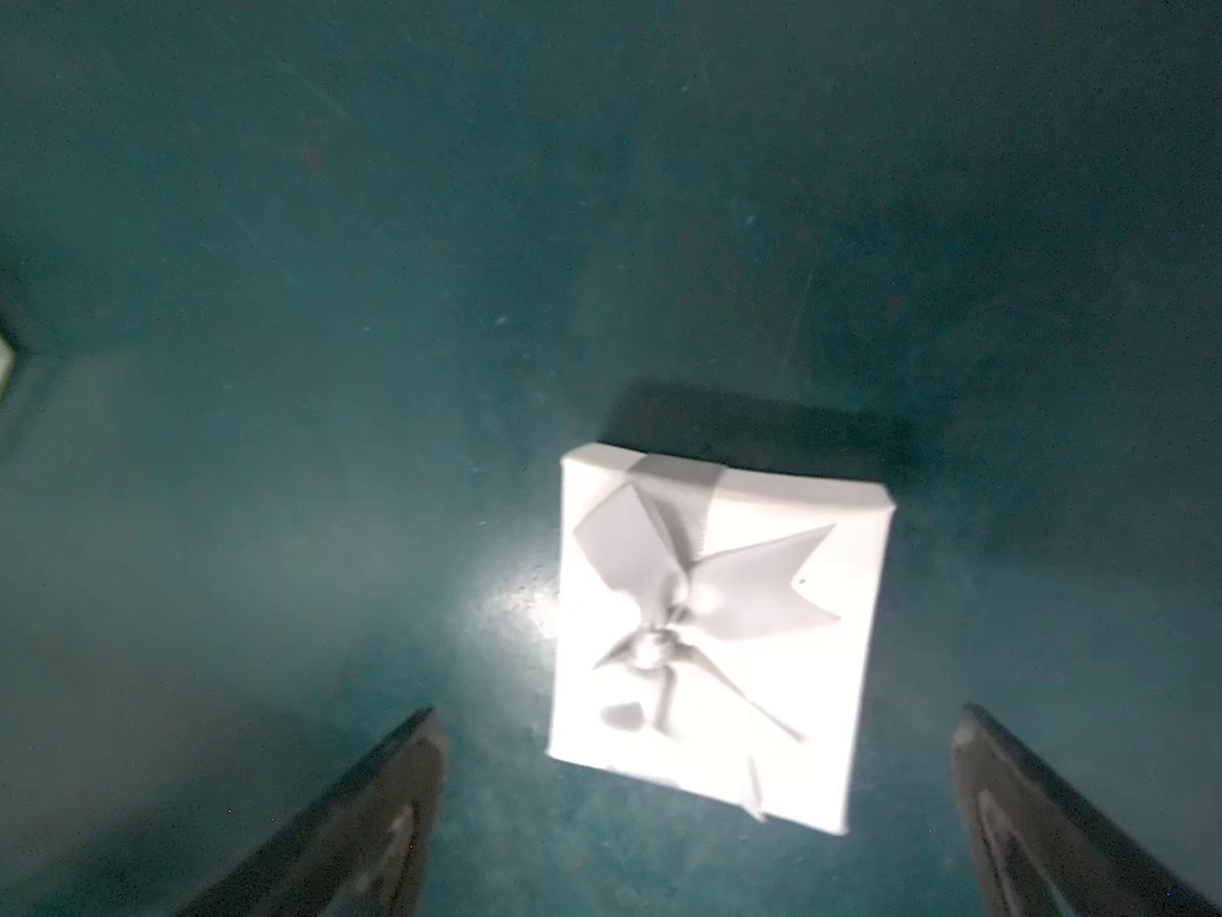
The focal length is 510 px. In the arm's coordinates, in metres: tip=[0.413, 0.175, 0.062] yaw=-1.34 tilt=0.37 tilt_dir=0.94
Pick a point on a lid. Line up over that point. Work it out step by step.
Lid: pixel (716, 635)
Spot straight below the gripper: (716, 672)
Gap right in the image ≈ 0.000 m
Gap up in the image ≈ 0.008 m
Image right, in the arm's axes = (cos(yaw), sin(yaw)) = (cos(-1.34), sin(-1.34)) = (0.229, -0.973)
Image up, in the arm's axes = (-sin(yaw), cos(yaw)) = (0.973, 0.229)
Move = gap right · image right + gap up · image up = 0.000 · (0.229, -0.973) + 0.008 · (0.973, 0.229) = (0.008, 0.002) m
Target = tip + move = (0.413, 0.175) + (0.008, 0.002) = (0.421, 0.177) m
Distance to move = √(0.008² + 0.002²) = 0.008 m
Lined up already (within 0.02 m)? 0.008 < 0.02, so yes
